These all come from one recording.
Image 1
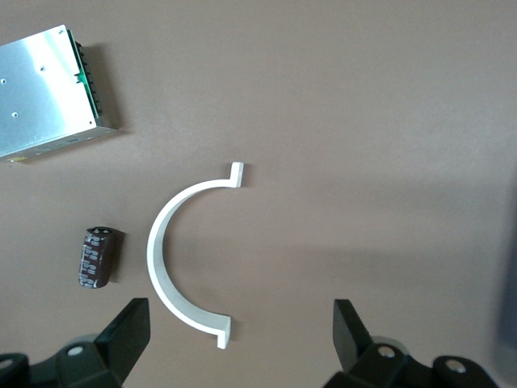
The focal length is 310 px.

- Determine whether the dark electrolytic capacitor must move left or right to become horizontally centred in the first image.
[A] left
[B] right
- B
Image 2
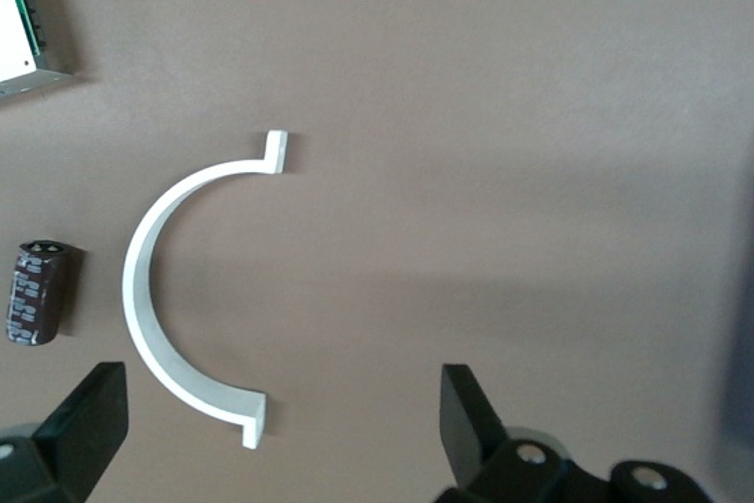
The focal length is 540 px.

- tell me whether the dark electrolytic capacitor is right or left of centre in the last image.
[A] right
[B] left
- B
